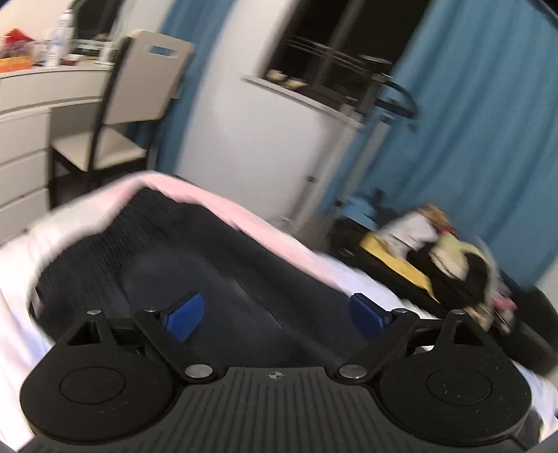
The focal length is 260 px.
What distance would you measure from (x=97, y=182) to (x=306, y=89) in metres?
1.17

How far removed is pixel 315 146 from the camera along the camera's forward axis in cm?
135.2

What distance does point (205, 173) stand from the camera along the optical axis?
1.60m

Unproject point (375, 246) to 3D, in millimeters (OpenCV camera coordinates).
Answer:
(391, 55, 979)

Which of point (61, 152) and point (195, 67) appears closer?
point (61, 152)

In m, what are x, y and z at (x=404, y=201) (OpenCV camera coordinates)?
(0.687, -0.170, 1.277)

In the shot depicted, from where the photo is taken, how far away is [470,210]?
1.18 m

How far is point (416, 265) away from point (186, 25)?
1.78 m

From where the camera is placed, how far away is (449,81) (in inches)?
36.77

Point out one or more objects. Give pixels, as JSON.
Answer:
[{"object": "pale sheet", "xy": [21, 314]}]

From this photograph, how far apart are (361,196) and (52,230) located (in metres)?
1.33

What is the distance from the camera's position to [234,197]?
63.36 inches

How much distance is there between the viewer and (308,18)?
1.15 m

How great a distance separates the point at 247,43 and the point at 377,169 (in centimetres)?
103.0

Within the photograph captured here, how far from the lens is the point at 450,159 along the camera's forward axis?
1.11 metres

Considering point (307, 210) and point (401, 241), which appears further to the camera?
point (307, 210)

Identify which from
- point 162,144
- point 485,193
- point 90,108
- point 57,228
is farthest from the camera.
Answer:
point 162,144

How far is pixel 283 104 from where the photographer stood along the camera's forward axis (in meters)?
1.31
